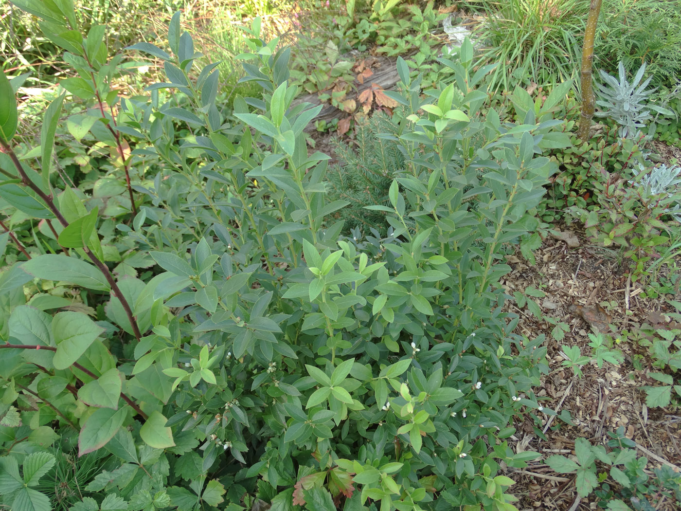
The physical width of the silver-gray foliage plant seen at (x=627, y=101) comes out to 19.8 centimeters.
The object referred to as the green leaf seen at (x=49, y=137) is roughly 10.7 centimeters long.
